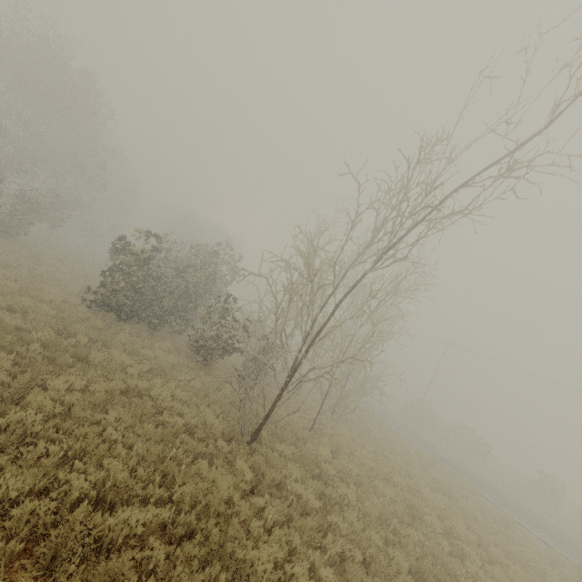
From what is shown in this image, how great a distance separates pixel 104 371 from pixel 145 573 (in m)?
5.99

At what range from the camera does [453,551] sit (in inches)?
353

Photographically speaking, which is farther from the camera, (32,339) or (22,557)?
(32,339)

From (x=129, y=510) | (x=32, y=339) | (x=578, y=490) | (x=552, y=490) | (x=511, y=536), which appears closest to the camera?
(x=129, y=510)

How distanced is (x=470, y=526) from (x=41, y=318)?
17.6 metres

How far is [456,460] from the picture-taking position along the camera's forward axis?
25.0 metres

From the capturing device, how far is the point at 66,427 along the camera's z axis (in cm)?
583

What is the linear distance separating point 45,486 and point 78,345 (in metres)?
5.37

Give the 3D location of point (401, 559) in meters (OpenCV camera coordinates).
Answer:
(2.57, 6.25, 6.77)

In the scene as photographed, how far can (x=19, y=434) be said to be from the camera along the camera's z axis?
16.6 ft

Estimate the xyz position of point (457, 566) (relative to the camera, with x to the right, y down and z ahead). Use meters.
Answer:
(4.38, 7.22, 7.63)

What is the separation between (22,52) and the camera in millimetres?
23672

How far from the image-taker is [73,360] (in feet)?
28.4

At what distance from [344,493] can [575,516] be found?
3400 centimetres

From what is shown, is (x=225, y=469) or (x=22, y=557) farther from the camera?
(x=225, y=469)

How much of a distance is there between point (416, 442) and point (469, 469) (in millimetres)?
4676

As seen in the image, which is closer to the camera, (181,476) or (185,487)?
(185,487)

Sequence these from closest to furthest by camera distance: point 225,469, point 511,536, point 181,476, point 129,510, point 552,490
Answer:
point 129,510
point 181,476
point 225,469
point 511,536
point 552,490

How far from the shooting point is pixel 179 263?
19953mm

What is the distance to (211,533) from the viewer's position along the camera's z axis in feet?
16.5

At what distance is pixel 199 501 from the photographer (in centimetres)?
546

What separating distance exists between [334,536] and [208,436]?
13.6ft
